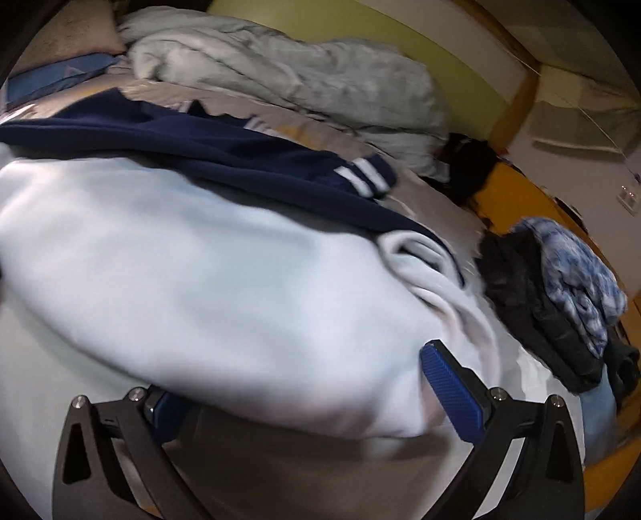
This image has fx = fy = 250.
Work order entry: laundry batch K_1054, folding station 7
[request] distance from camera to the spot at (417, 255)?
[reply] 13.7 cm
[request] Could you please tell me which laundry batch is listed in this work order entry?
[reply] The laundry batch listed is K_1054.
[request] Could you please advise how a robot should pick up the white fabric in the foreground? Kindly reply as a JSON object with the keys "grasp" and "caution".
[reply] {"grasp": "Pinch a raised fold or edge of the fabric between the two fingers and lift slowly", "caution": "Avoid catching the bedding underneath along with it"}
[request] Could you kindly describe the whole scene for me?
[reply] A bed is seen from close above, with a garment spread across it and a rumpled grey blanket and pillows towards the back. More clothing, including a dark piece and a blue checked one, is piled along the right side. An open two-fingered gripper reaches in from the bottom of the picture.
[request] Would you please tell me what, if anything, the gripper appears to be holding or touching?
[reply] The gripper's fingers are open around the lower part of the white fabric and do not clearly have a hold on it, though they may be touching it.
